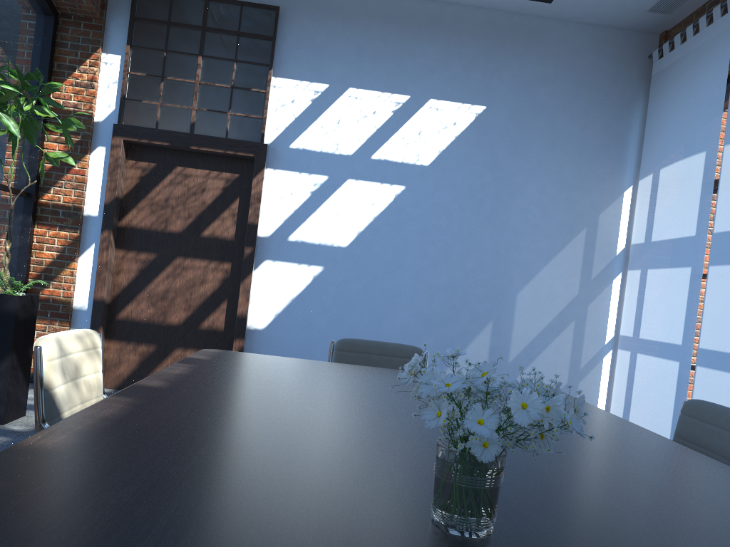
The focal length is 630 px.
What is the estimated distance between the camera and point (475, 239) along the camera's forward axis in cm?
604

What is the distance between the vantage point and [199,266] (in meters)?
5.94

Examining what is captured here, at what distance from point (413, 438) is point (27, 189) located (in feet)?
17.1

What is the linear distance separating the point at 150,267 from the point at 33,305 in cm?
149

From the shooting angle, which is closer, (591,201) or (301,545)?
(301,545)

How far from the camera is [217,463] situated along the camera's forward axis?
1.28m

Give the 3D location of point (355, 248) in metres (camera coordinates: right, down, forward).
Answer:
(-0.09, -0.48, 5.97)

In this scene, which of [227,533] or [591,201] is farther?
[591,201]

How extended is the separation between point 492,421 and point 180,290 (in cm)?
533

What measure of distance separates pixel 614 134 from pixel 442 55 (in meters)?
1.82

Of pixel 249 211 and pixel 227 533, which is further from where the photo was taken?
pixel 249 211

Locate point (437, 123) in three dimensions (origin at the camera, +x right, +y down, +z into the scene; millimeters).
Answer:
(687, -1663, 5994)

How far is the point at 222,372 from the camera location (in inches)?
97.0

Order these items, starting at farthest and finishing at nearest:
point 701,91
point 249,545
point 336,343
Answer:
point 701,91 → point 336,343 → point 249,545

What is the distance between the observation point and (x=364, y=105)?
5949mm

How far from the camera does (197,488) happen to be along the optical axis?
1.12m

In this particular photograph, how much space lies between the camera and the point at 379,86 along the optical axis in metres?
5.95

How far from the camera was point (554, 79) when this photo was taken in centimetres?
605

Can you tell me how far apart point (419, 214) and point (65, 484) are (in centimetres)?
517

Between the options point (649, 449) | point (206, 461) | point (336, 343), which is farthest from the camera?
point (336, 343)

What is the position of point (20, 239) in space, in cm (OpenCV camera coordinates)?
(-308, -53, 565)

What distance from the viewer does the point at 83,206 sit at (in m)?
5.78

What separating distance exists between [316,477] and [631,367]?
5128mm
